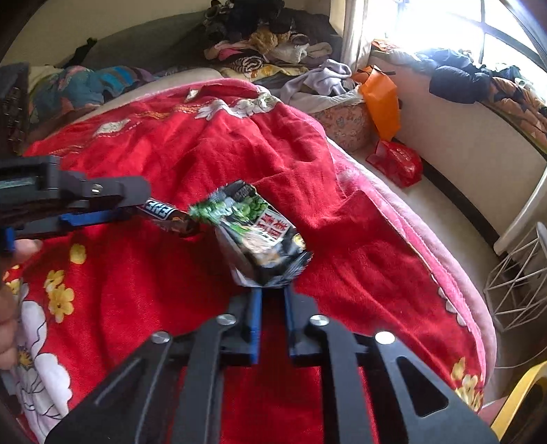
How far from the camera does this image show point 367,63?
1.17m

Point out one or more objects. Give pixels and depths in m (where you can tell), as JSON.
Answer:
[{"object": "white wire stand", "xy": [517, 282]}, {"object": "bed", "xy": [256, 154], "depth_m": 0.174}, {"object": "red bag", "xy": [395, 164], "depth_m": 1.043}, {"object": "orange bag", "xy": [381, 99], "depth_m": 0.942}, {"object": "bedspread", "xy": [343, 258], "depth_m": 0.132}]

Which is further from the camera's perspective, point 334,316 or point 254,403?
point 334,316

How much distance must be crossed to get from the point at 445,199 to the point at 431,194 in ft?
0.36

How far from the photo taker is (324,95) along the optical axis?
102.9 cm

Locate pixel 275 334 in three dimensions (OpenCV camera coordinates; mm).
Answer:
(1, 57, 97)

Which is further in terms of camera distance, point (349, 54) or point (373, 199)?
point (349, 54)

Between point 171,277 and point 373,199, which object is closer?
point 171,277

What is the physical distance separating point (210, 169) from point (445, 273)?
20.1 cm

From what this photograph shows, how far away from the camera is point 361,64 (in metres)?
1.17

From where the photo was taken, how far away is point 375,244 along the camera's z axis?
13.2 cm

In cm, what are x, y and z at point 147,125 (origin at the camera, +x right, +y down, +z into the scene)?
(-21.1, -16.4, 28.5)

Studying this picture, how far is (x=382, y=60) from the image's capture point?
1034mm

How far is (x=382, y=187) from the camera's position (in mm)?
202

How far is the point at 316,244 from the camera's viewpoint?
13.2 centimetres

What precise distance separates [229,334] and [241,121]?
0.25 meters

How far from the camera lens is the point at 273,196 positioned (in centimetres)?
14.4

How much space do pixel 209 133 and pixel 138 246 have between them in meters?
0.14
